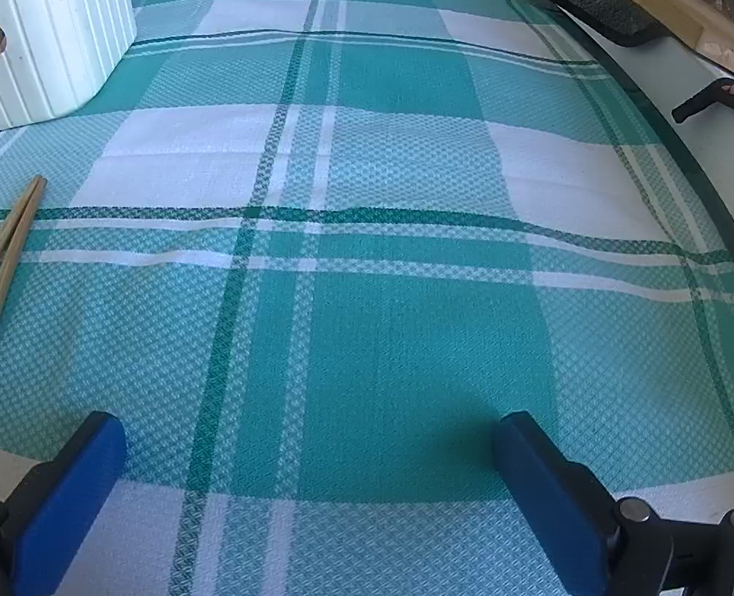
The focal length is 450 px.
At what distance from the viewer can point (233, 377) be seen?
11.8cm

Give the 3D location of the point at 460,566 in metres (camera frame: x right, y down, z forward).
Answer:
(0.025, 0.066, 0.094)

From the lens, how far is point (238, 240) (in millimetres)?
145

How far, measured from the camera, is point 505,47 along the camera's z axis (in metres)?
0.263

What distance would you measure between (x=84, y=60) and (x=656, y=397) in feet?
0.966

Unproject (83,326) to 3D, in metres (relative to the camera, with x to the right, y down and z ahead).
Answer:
(-0.088, 0.010, 0.119)

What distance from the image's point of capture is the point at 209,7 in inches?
10.89

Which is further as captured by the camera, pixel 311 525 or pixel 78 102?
pixel 78 102

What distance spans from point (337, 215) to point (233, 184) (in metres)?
0.043

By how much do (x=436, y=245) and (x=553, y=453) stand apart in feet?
0.273

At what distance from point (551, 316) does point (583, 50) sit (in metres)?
0.256

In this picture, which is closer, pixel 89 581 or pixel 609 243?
pixel 89 581

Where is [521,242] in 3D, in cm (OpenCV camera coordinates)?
(5.7, -2.0, 15.6)

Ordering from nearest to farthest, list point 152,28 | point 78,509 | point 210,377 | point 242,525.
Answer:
point 78,509
point 242,525
point 210,377
point 152,28

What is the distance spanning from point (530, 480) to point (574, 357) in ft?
0.176

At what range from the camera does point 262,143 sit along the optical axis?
177 millimetres

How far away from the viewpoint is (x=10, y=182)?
153 mm

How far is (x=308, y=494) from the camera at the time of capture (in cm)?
10.2

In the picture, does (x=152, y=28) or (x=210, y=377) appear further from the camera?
(x=152, y=28)

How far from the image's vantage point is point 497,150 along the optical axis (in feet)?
0.615

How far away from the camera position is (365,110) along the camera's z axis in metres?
0.197

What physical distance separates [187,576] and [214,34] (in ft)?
0.963

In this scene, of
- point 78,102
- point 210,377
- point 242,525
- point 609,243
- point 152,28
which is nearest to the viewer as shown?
point 242,525
